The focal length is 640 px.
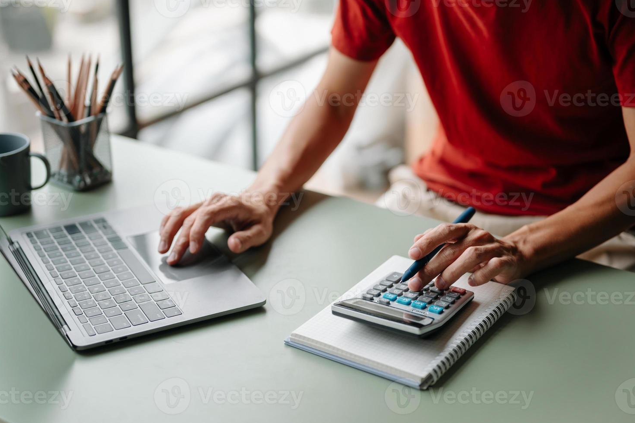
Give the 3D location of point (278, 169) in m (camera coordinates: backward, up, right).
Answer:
(-1.19, 0.08, -0.07)

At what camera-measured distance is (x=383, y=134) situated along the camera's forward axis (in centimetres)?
342

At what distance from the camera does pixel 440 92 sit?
1.34 metres

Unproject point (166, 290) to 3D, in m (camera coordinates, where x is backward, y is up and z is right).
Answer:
(-0.87, -0.11, -0.21)

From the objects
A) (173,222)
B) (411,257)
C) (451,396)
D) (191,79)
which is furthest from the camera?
(191,79)

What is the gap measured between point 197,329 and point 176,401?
0.44ft

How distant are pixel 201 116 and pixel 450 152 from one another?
1.64m

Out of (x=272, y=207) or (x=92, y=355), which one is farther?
(x=272, y=207)

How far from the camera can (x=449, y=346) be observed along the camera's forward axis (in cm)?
74

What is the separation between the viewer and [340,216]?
111cm

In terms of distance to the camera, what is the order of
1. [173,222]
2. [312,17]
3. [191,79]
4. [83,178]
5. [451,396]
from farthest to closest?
[312,17], [191,79], [83,178], [173,222], [451,396]

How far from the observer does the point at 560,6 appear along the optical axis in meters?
1.09

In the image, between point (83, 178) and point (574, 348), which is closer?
point (574, 348)

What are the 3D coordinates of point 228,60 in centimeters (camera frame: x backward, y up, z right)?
(-288, 68, -40)

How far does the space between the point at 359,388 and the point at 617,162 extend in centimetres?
83

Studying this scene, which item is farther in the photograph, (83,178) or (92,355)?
(83,178)

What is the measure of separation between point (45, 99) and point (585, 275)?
97 centimetres

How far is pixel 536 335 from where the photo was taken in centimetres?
79

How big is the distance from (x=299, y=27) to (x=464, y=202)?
221 cm

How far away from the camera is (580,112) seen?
3.92 ft

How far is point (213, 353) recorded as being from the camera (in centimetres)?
75

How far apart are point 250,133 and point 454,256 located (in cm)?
235

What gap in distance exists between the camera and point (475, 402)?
678 mm
